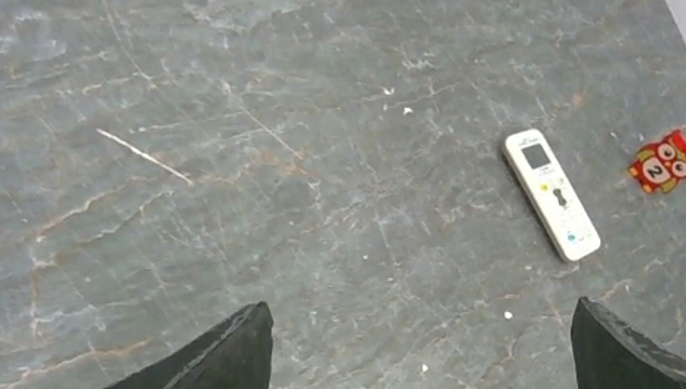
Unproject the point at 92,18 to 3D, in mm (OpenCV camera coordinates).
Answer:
(-178, -126, 497)

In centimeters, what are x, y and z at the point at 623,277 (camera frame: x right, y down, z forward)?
(27.9, 8.2, 59.9)

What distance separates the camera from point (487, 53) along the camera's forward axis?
2.154ft

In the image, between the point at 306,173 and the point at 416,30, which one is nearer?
the point at 306,173

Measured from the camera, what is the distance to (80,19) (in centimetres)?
49.3

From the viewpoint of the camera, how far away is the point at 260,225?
0.474 m

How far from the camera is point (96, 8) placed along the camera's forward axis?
502 millimetres

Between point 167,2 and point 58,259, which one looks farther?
point 167,2

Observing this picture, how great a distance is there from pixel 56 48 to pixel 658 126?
24.79 inches

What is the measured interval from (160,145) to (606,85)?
0.513 meters

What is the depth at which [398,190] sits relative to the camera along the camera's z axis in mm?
537

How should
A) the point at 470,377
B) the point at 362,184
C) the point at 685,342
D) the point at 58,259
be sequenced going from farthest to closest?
the point at 685,342
the point at 362,184
the point at 470,377
the point at 58,259

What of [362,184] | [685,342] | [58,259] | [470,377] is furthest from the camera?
[685,342]

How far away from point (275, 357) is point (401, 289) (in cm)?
11.5

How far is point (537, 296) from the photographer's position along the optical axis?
546 millimetres

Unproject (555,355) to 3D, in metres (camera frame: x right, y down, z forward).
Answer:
(0.184, 0.140, 0.526)

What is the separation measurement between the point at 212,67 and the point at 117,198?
0.135m

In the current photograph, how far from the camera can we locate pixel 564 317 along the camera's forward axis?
548 millimetres

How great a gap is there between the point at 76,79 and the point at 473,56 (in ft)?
1.199

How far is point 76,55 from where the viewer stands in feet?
1.570

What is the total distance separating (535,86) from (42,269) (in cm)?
49.1

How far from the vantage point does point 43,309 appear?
39.7 cm

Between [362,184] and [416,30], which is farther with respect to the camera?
[416,30]
